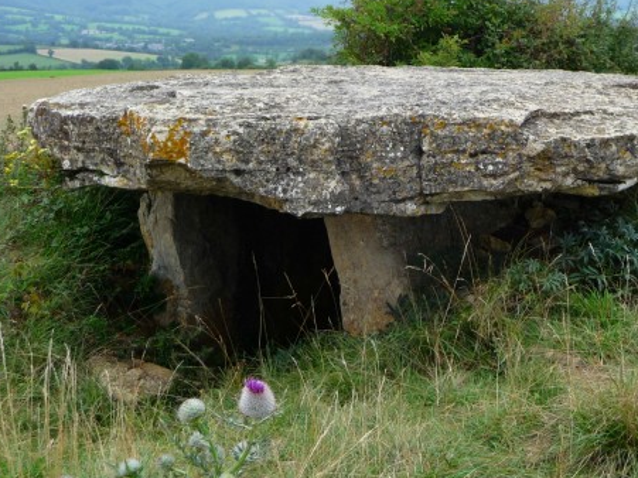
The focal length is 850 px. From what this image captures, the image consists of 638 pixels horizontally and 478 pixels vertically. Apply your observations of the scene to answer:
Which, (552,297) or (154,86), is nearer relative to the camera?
(552,297)

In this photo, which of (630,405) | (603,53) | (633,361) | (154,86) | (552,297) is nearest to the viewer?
(630,405)

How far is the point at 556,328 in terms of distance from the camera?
497 centimetres

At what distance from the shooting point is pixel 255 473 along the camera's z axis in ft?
12.1

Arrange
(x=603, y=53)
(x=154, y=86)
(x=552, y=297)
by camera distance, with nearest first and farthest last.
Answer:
(x=552, y=297), (x=154, y=86), (x=603, y=53)

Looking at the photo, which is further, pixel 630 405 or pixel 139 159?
pixel 139 159

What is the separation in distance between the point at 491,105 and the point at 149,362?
2.94 meters

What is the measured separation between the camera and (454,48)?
34.1 ft

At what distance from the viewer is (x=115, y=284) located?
271 inches

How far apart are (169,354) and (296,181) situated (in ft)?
6.25

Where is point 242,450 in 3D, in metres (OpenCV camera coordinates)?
(-0.23, 0.64, 2.69)

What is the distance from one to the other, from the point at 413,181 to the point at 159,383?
2108mm

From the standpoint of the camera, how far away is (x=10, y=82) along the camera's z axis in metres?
33.7

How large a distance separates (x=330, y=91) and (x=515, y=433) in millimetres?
3334

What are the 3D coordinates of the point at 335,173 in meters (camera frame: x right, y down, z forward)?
(0.10, -0.39, 5.03)

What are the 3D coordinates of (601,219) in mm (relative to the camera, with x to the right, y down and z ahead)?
(2053, -134, 6032)

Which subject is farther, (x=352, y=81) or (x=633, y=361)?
(x=352, y=81)

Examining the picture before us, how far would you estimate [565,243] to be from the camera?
19.0ft

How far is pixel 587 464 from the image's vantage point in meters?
3.63

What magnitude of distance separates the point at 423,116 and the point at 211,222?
2525 millimetres

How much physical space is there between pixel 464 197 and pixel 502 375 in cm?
114

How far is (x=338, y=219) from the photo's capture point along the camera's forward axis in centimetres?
600

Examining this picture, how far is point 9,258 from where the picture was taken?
694 cm
